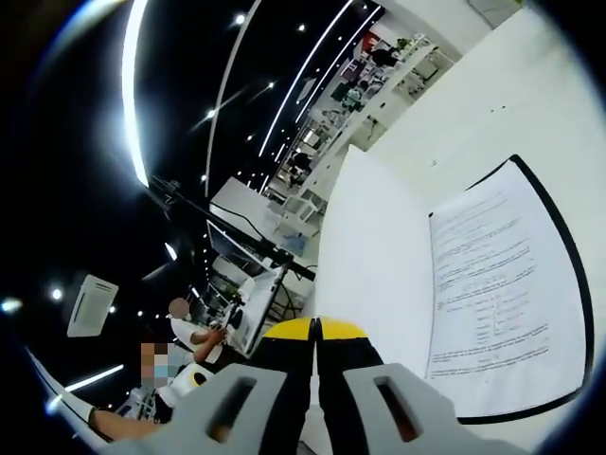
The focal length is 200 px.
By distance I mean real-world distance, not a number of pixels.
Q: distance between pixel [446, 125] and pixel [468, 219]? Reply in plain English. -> 0.34 meters or so.
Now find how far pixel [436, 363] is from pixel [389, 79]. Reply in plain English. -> My estimate is 3.20 meters.
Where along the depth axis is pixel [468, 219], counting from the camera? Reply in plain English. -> Looks like 0.22 meters.
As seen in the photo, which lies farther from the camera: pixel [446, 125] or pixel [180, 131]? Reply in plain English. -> My answer is pixel [180, 131].
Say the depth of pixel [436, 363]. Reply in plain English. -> Roughly 0.15 meters.
